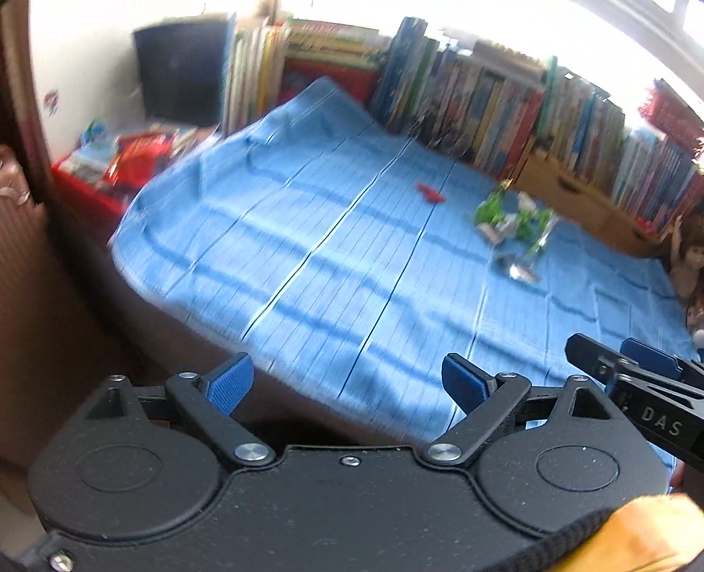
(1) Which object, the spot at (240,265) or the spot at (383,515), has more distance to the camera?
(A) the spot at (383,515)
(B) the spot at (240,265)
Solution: (B)
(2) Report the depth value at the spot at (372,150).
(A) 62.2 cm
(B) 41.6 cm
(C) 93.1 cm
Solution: (A)
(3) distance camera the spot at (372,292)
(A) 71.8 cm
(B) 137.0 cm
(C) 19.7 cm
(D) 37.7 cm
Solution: (D)
